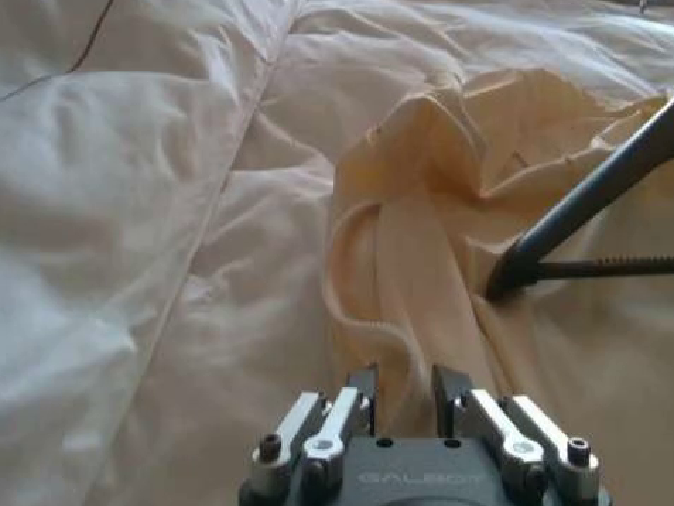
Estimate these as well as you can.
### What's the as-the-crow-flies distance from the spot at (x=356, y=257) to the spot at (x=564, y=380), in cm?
14.1 cm

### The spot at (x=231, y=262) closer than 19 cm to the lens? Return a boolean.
false

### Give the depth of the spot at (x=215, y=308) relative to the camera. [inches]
12.2 in

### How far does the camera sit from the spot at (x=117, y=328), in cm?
27.4 cm

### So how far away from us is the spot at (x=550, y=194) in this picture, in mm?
395 mm

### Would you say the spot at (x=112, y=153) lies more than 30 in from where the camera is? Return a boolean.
false

